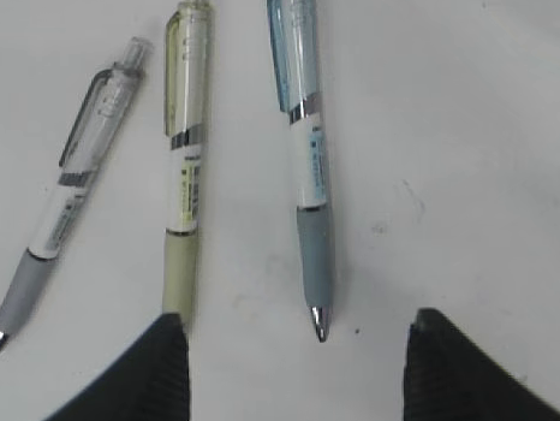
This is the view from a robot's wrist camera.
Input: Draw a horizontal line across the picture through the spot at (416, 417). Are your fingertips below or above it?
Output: above
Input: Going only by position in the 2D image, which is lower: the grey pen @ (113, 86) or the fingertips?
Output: the fingertips
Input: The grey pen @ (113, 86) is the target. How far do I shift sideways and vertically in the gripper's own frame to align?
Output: 6.4 cm left, 2.3 cm up
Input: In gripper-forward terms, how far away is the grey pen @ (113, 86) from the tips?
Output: 12.0 cm
